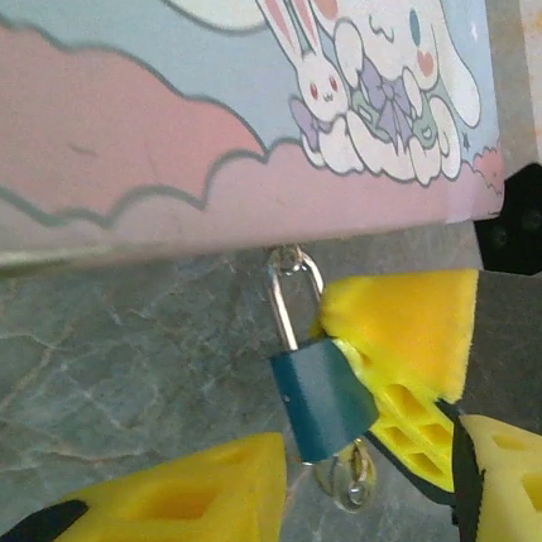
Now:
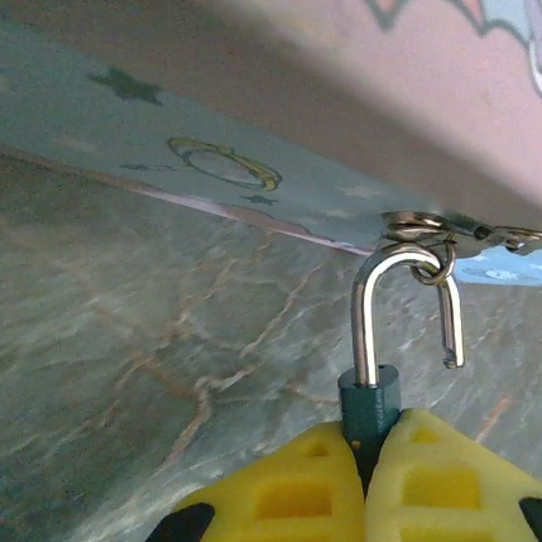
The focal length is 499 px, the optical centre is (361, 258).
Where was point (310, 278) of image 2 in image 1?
[75, 326]
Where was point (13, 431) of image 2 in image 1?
out of view
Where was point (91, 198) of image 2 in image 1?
out of view
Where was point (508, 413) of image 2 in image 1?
hidden
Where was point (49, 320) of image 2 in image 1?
out of view
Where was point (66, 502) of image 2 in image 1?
out of view
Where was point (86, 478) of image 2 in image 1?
out of view
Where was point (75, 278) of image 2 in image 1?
out of view
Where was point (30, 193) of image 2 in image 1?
out of view
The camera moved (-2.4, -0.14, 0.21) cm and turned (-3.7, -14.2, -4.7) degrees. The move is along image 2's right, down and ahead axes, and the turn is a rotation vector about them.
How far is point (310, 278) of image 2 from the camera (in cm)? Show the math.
Same point in image 1: (75, 326)
Lens distortion: small
Corrected for the turn = (75, 326) rotated by (3.7, 14.2, 4.7) degrees = (220, 272)
Parallax in x = 220 - 310 = -90 px
Pixels from centre = 220 - 361 = -141 px
Depth = (focal length * move right - pixels from centre * move ahead) / parallax = (499 * (-2.4) - (-141) * 0.21) / (-90) = (-1197.6 - (-29.61)) / (-90) = -1167.99 / (-90) = 13.0 cm
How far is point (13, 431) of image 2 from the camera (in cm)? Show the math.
Same point in image 1: out of view, so can't triangulate
Depth by eye: about 8.2 cm
